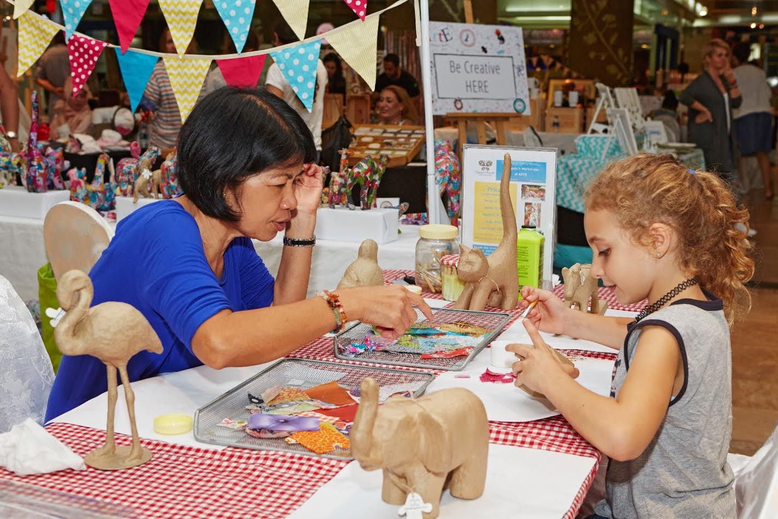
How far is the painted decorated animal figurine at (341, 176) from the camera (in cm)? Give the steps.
Opposite edges: (342, 149), (338, 205)
Real size ~ 21.9 cm
Apparent size = sqrt((342 - 338)**2 + (205 - 149)**2) = 56 px
Focal length ~ 810 px
Depth = focal length * real size / apparent size = 810 * 21.9 / 56 = 316.8 cm
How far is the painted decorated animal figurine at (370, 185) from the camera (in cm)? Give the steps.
Opposite edges: (381, 154), (363, 209)
Real size ~ 22.4 cm
Apparent size = sqrt((381 - 363)**2 + (209 - 154)**2) = 58 px
Depth = focal length * real size / apparent size = 810 * 22.4 / 58 = 312.8 cm
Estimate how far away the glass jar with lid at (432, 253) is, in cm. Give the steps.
Opposite edges: (437, 223), (436, 293)
Real size ~ 19.7 cm
Apparent size = sqrt((437 - 436)**2 + (293 - 223)**2) = 70 px
Depth = focal length * real size / apparent size = 810 * 19.7 / 70 = 228.0 cm
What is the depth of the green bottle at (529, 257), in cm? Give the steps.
Opposite edges: (526, 226), (521, 289)
Real size ~ 17.5 cm
Apparent size = sqrt((526 - 521)**2 + (289 - 226)**2) = 63 px
Depth = focal length * real size / apparent size = 810 * 17.5 / 63 = 225.0 cm
